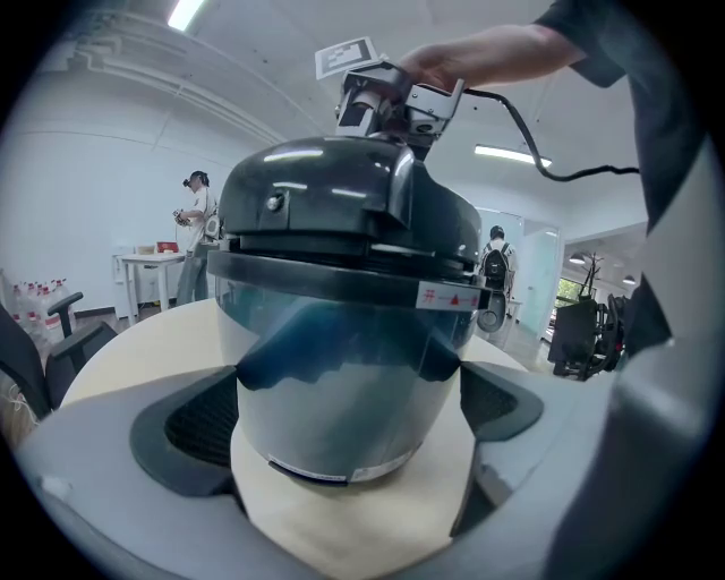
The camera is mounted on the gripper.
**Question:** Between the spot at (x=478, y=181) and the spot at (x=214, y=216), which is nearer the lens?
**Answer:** The spot at (x=214, y=216)

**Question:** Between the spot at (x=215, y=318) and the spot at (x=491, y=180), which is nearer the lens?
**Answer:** The spot at (x=215, y=318)

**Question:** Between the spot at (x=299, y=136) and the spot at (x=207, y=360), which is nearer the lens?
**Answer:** The spot at (x=207, y=360)

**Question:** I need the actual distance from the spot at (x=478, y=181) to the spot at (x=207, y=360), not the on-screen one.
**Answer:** 15.5 ft

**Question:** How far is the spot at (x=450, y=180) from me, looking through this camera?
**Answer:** 10.6 ft

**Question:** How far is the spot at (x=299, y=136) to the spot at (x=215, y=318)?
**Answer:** 14.2 ft

